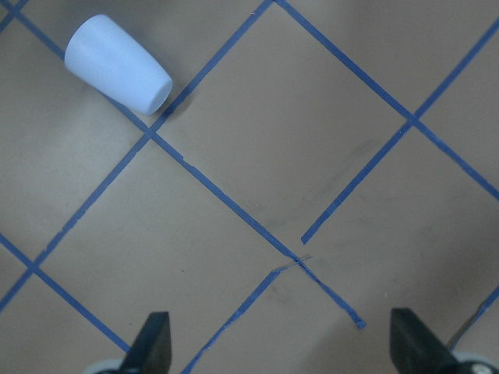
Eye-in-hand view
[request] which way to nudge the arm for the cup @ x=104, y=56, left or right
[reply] left
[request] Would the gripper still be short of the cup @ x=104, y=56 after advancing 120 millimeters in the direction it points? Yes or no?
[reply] yes
